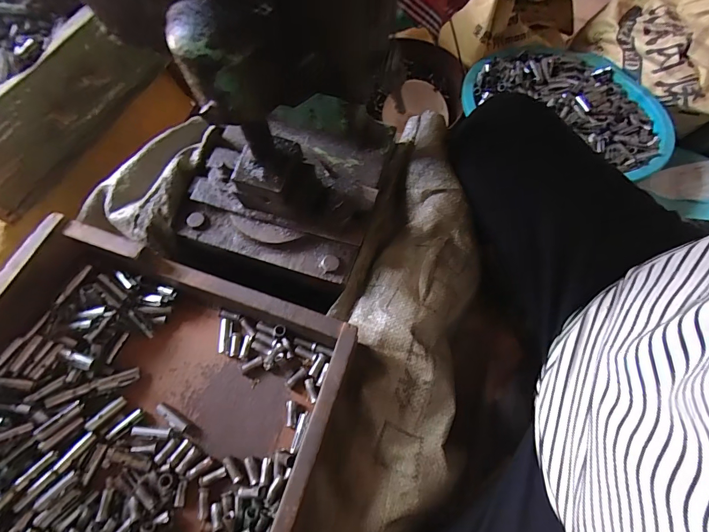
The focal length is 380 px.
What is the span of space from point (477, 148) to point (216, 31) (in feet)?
1.173

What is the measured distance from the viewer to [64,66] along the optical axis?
0.470 metres

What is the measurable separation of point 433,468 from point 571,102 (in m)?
0.667

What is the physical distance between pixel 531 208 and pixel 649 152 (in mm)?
307

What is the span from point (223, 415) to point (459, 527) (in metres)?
0.256

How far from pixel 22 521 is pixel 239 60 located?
0.421 meters

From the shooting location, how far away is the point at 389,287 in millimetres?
438

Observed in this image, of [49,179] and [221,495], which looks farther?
[49,179]

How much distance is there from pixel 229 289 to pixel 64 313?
0.177 m

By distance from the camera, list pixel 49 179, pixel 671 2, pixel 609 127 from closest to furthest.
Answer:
pixel 49 179 → pixel 609 127 → pixel 671 2

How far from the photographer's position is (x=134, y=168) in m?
0.448

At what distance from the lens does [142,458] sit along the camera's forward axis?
1.178 feet

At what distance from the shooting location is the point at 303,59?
0.241m

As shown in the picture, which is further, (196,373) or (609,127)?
(609,127)

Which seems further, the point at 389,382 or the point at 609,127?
the point at 609,127

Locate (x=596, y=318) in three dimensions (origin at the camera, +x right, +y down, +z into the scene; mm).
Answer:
(215, 47, 339)

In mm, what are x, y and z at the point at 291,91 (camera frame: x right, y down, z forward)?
(-45, -123, 270)

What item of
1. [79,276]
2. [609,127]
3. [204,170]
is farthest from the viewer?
[609,127]

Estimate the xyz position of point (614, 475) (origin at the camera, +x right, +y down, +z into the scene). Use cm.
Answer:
(17.1, 13.8, 25.1)

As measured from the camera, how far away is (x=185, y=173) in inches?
17.50

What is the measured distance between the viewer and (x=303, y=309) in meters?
0.388

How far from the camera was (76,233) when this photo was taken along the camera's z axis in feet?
1.268

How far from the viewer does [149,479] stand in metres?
0.354
